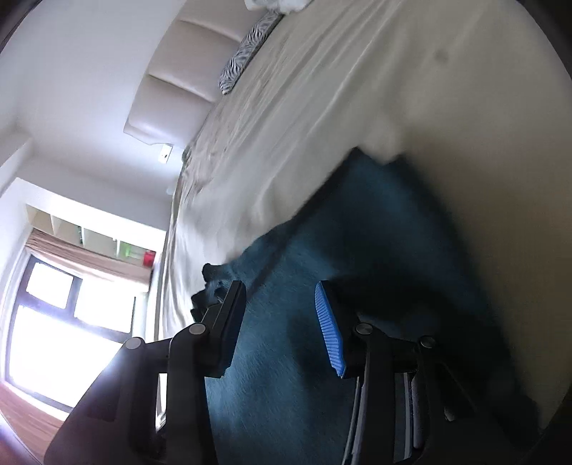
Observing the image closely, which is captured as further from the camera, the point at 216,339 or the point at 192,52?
the point at 192,52

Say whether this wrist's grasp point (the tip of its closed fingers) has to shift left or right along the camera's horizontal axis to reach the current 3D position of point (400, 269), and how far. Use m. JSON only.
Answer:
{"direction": "right", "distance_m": 0.052}

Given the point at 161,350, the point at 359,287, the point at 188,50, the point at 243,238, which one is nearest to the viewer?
the point at 161,350

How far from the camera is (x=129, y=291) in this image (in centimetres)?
216.1

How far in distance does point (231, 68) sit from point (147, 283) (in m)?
2.35

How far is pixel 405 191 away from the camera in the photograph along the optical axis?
9.2 cm

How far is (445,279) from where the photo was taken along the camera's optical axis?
71mm

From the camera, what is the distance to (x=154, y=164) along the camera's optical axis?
1.80 meters

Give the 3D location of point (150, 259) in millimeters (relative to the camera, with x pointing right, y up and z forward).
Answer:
(-1552, -350, 2240)

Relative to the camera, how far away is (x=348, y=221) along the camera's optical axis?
12.0 cm

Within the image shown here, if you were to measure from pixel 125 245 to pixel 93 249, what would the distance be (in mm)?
544

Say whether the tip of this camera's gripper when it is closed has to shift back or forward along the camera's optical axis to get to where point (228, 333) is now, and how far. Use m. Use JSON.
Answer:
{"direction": "back", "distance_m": 0.050}

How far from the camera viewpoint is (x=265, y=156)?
0.797 feet

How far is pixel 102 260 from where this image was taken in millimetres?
1979

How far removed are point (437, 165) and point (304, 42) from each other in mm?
389

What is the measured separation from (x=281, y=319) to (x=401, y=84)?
175mm

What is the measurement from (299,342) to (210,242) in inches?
8.59

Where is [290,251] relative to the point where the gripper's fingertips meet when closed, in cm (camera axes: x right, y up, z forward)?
(0.4, 2.2, 2.0)

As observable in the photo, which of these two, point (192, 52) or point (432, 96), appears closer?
point (432, 96)

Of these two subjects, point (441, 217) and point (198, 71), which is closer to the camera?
point (441, 217)

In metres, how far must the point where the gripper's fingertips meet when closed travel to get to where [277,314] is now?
0.03

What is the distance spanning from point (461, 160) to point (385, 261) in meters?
0.06

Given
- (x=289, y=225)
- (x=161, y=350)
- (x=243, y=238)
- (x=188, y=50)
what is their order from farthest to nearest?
(x=188, y=50) > (x=243, y=238) > (x=289, y=225) > (x=161, y=350)

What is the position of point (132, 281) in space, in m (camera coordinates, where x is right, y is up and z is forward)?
(-1.757, -0.602, 2.091)

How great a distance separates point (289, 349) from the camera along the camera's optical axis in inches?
5.03

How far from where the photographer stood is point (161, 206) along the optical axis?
2095 mm

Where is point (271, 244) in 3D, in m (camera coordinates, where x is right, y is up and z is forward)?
(-0.009, -0.011, 0.168)
